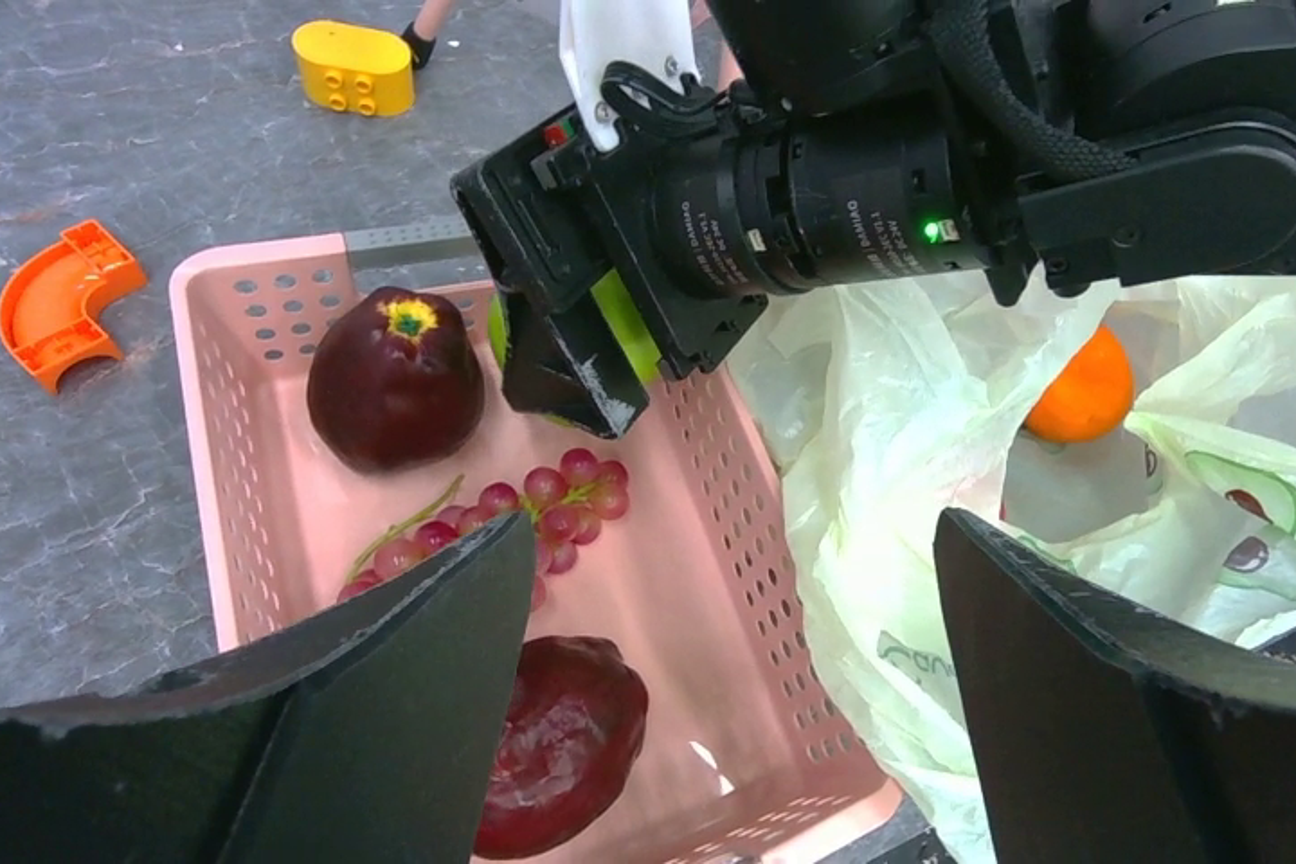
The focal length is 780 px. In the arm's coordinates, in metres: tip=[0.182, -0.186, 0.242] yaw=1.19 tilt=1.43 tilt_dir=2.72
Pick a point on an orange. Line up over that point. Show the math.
Orange: pixel (1084, 404)
Going straight down, the gripper lands at: (614, 711)
Error right in the picture ≈ 0.265 m
Error up in the picture ≈ 0.191 m
Picture right, in the arm's axes = (cos(yaw), sin(yaw)) = (cos(1.19), sin(1.19)) = (0.372, 0.928)
Picture up, in the arm's axes = (-sin(yaw), cos(yaw)) = (-0.928, 0.372)
Move = error right × picture right + error up × picture up = 0.265 × (0.372, 0.928) + 0.191 × (-0.928, 0.372) = (-0.079, 0.317) m
Goal = tip + move = (0.182, -0.186) + (-0.079, 0.317) = (0.103, 0.131) m
Length of the move = √((-0.079)² + 0.317²) = 0.327 m
Lined up to begin with (within 0.02 m)? 0.327 ≥ 0.02, so no
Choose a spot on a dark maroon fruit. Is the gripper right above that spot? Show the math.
Dark maroon fruit: pixel (396, 373)
Going straight down, the gripper lands at: (614, 711)
Error right in the picture ≈ -0.102 m
Error up in the picture ≈ 0.127 m
Picture right, in the arm's axes = (cos(yaw), sin(yaw)) = (cos(1.19), sin(1.19)) = (0.372, 0.928)
Picture up, in the arm's axes = (-sin(yaw), cos(yaw)) = (-0.928, 0.372)
Move = error right × picture right + error up × picture up = -0.102 × (0.372, 0.928) + 0.127 × (-0.928, 0.372) = (-0.156, -0.047) m
Goal = tip + move = (0.182, -0.186) + (-0.156, -0.047) = (0.026, -0.233) m
Length of the move = √((-0.156)² + (-0.047)²) = 0.163 m
Lined up (within 0.02 m)? 0.163 ≥ 0.02, so no
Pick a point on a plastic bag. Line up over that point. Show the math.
Plastic bag: pixel (1286, 463)
Going straight down, the gripper lands at: (614, 711)
Error right in the picture ≈ 0.273 m
Error up in the picture ≈ 0.101 m
Picture right, in the arm's axes = (cos(yaw), sin(yaw)) = (cos(1.19), sin(1.19)) = (0.372, 0.928)
Picture up, in the arm's axes = (-sin(yaw), cos(yaw)) = (-0.928, 0.372)
Move = error right × picture right + error up × picture up = 0.273 × (0.372, 0.928) + 0.101 × (-0.928, 0.372) = (0.008, 0.291) m
Goal = tip + move = (0.182, -0.186) + (0.008, 0.291) = (0.190, 0.105) m
Length of the move = √(0.008² + 0.291²) = 0.291 m
Lined up to begin with (within 0.02 m)? 0.291 ≥ 0.02, so no
